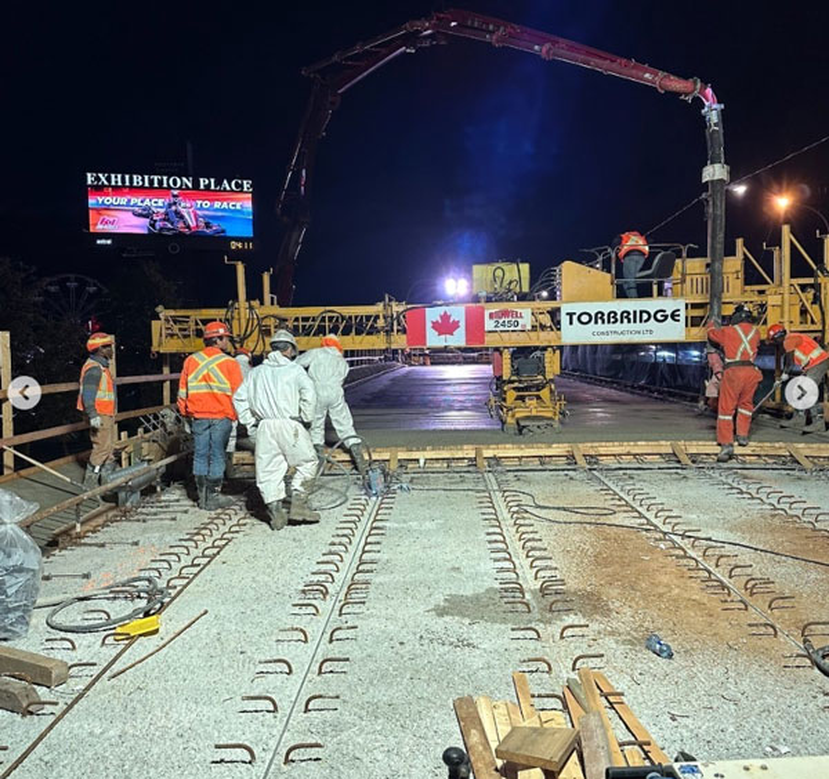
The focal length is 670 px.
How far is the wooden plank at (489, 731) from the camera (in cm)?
274.6
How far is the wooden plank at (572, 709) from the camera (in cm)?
282.3
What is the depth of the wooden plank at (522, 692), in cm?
296.7
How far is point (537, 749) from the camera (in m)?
2.342
